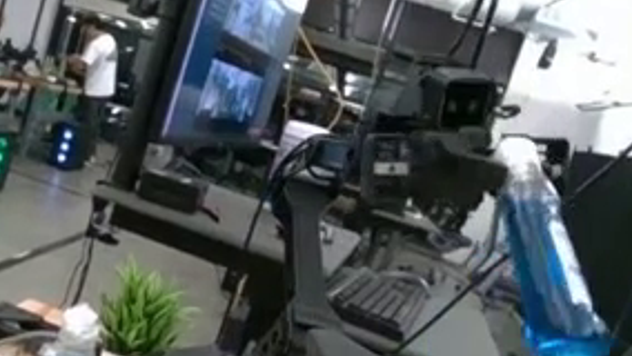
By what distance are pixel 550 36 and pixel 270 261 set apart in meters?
4.78

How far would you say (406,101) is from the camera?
0.72 meters

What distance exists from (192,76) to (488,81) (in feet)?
2.45

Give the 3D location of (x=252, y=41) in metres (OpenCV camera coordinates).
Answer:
(-0.141, -0.292, 1.567)

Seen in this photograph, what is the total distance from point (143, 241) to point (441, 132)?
82.4 centimetres

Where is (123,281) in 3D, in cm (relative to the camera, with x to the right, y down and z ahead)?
(-21.5, 11.5, 77.7)

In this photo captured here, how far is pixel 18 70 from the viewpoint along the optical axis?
5.38 metres

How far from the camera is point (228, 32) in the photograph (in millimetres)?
1408

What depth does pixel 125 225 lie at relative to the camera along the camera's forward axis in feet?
4.33

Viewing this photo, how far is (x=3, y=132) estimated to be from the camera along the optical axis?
519.3 centimetres

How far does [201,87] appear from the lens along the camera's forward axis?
137.0 cm

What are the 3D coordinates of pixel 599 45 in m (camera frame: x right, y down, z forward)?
(1.911, -0.898, 5.440)

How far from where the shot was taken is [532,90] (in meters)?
5.59

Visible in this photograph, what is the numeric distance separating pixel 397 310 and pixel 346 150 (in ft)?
1.88

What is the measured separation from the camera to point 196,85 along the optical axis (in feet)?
4.40

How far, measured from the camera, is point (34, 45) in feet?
18.19
